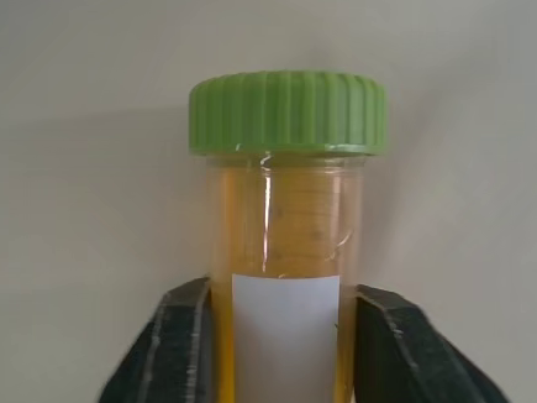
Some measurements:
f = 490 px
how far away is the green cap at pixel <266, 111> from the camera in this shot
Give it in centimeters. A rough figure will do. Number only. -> 8
